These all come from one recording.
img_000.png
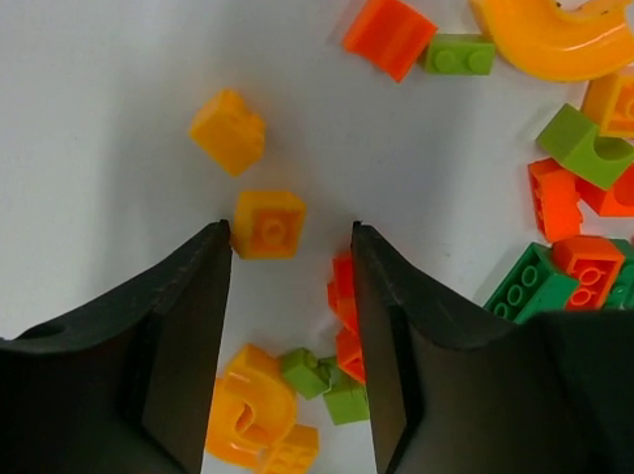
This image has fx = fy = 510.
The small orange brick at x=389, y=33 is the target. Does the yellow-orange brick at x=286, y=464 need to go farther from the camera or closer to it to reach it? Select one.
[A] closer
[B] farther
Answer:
A
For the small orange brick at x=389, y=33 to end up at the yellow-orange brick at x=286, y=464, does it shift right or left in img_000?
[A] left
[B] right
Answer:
A
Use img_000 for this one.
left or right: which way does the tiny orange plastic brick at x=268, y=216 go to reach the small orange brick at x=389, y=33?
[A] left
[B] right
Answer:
B
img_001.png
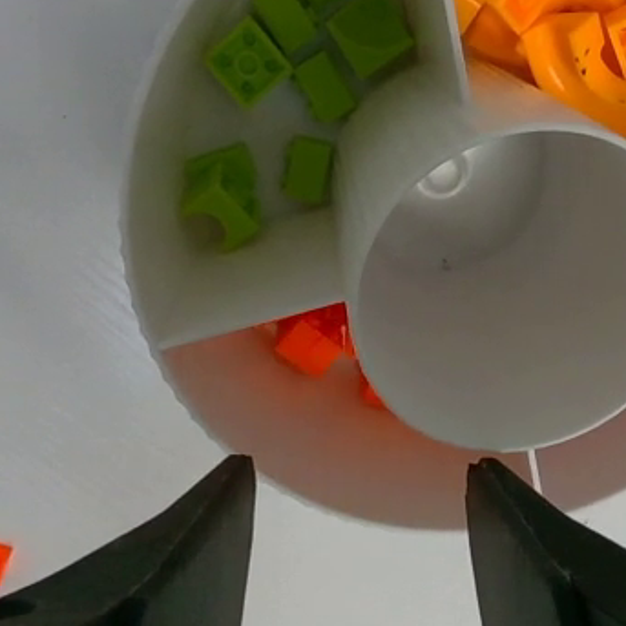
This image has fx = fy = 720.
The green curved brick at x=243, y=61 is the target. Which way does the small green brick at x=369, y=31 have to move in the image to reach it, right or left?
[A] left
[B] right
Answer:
A
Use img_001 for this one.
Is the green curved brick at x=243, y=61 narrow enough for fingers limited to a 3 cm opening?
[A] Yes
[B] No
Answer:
A
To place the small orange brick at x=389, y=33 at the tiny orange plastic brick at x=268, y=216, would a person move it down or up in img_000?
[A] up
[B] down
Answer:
B
